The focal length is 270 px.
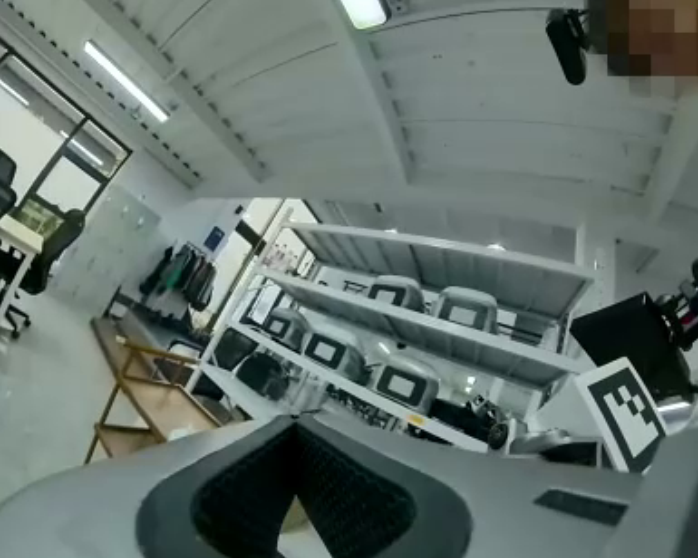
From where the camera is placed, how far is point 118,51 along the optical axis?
71.64 inches

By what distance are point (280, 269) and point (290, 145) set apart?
1.603 metres

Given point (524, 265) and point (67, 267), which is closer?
point (524, 265)

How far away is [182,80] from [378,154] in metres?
2.126

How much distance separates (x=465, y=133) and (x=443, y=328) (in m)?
1.489

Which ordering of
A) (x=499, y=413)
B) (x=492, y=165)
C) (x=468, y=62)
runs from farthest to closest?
(x=492, y=165), (x=468, y=62), (x=499, y=413)

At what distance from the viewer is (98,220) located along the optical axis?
2.746m

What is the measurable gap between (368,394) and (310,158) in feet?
8.049

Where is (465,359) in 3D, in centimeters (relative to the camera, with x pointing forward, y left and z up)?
(163.6, -71.8, -48.5)

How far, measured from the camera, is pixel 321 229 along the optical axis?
1.824 metres

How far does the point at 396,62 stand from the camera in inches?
61.31

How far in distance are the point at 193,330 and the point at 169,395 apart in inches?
170.01

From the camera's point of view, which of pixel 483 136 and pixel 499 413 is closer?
pixel 499 413

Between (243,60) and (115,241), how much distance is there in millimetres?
3031

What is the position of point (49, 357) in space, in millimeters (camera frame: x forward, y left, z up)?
(1295, 2254, -627)

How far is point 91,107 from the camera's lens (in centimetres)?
253.0

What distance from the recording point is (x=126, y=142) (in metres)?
3.117

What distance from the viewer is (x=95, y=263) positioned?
109.92 inches

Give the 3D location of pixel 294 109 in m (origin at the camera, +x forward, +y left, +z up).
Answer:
(2.210, 0.437, 1.535)

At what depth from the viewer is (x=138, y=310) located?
3571 millimetres

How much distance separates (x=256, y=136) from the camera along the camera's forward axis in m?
2.720

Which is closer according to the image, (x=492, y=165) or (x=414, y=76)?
(x=414, y=76)

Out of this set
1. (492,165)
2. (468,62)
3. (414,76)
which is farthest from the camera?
(492,165)
